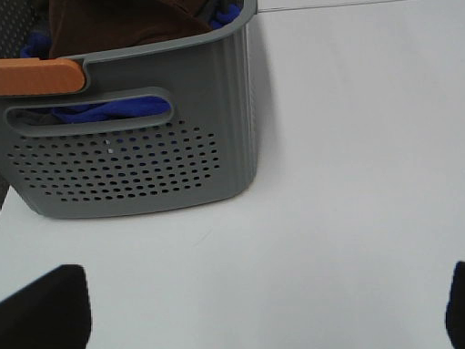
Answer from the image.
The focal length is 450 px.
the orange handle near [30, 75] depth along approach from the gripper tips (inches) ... 8.0
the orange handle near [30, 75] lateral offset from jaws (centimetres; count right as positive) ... -15.4
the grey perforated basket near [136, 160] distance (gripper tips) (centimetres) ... 29.1
